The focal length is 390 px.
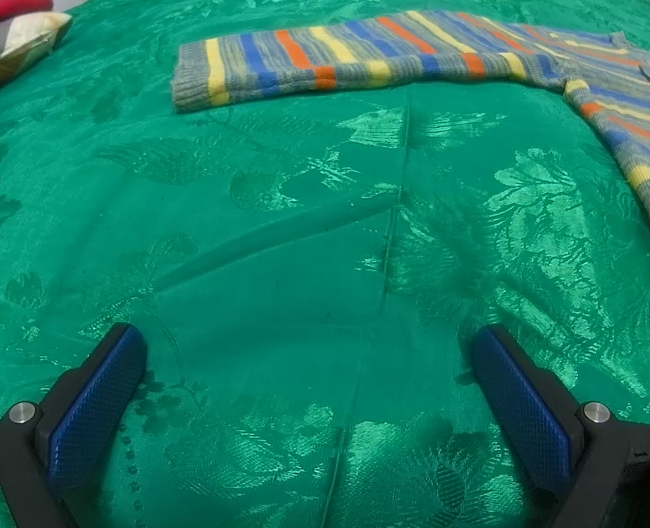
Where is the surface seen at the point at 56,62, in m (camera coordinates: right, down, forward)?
(-0.252, -0.180, 0.267)

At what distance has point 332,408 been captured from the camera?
8.2 centimetres

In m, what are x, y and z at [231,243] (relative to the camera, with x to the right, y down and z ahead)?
(-0.027, -0.006, 0.113)

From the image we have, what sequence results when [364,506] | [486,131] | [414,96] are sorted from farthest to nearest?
[414,96], [486,131], [364,506]

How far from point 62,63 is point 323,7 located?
24.1cm

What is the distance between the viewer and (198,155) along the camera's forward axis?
5.62 inches

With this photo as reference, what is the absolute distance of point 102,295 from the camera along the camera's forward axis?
100mm

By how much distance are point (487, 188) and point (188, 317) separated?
0.336 feet

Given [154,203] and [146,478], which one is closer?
[146,478]

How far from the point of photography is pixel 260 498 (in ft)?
0.228

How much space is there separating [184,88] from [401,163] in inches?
4.50

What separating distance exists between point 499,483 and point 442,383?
28mm

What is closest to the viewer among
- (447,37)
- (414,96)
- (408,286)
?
(408,286)

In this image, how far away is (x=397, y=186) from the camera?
126mm

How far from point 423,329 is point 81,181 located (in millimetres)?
139

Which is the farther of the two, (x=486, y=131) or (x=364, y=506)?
(x=486, y=131)

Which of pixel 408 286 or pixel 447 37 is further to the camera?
pixel 447 37

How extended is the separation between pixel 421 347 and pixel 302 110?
117 mm

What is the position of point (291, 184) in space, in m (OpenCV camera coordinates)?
(-0.011, -0.027, 0.129)

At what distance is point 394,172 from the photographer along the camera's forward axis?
5.17 inches

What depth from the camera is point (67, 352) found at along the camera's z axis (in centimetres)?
8.7

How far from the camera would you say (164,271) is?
10.6cm

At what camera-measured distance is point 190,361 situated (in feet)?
0.293
